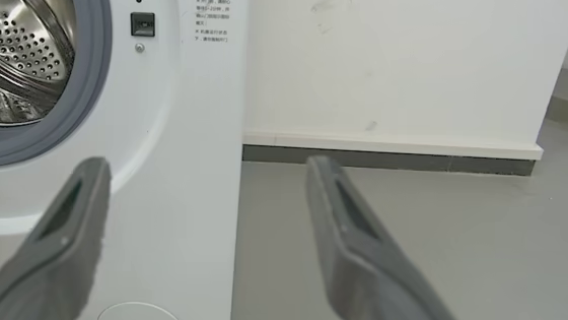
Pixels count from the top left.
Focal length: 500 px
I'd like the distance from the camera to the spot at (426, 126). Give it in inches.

around 46.4 in

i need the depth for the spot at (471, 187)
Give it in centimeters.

around 119.0 cm

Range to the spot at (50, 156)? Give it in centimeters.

around 51.2 cm

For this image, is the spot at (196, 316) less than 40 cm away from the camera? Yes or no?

no

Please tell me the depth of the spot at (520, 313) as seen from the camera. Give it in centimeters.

around 87.8 cm

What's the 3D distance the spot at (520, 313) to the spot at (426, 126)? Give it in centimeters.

around 44.4 cm

